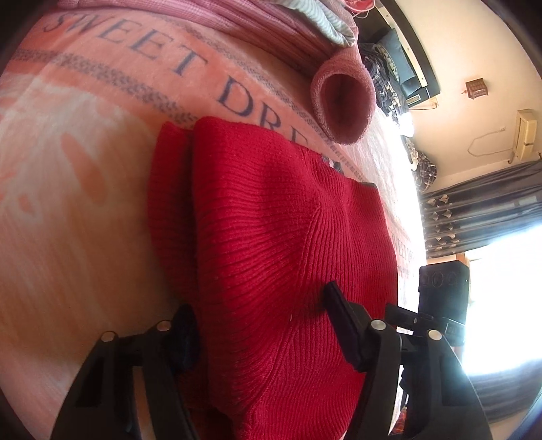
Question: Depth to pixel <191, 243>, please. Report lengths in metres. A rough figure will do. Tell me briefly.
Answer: Around 0.09 metres.

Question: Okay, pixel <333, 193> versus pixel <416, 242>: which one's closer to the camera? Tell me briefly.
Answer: Closer: pixel <333, 193>

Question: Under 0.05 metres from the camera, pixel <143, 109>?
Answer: No

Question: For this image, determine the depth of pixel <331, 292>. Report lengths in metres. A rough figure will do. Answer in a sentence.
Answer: Its depth is about 0.10 metres.

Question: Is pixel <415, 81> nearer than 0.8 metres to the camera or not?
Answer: No

